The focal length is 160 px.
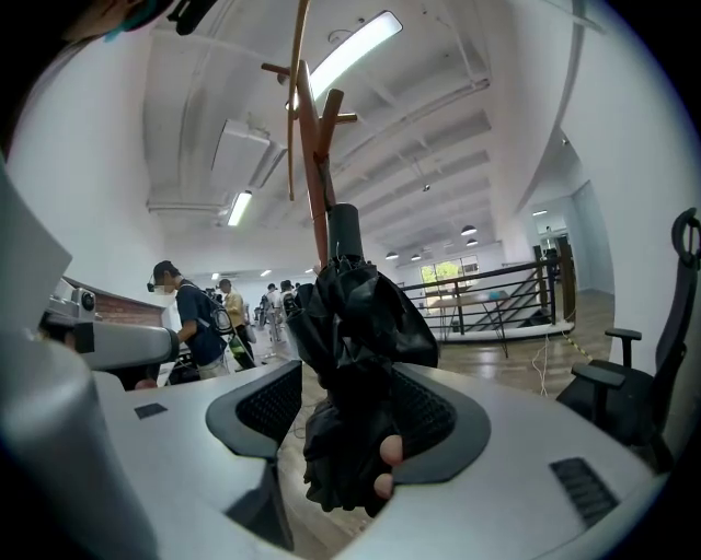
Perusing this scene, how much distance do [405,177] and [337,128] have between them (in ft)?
6.532

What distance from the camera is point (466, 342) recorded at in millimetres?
2246

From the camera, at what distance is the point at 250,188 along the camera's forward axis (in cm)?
200.4

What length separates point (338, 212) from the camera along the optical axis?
13.6 cm

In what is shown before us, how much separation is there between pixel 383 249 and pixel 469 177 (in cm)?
343.3

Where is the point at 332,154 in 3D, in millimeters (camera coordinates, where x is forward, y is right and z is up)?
(2326, -263, 2054)

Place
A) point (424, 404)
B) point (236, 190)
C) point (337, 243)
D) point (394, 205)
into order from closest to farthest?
point (424, 404), point (337, 243), point (236, 190), point (394, 205)

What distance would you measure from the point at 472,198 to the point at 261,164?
493.9 centimetres

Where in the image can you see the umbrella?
(356, 350)

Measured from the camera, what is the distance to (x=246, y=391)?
0.061 metres

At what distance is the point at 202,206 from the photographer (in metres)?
2.028

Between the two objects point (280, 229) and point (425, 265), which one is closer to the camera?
point (280, 229)

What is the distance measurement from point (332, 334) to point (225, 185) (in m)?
2.665

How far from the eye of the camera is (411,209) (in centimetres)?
434.5

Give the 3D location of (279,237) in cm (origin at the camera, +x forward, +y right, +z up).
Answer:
(429.6, -189.0, 116.2)

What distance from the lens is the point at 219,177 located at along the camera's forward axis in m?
1.566

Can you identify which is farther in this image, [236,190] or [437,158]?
[437,158]

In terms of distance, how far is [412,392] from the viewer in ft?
0.260
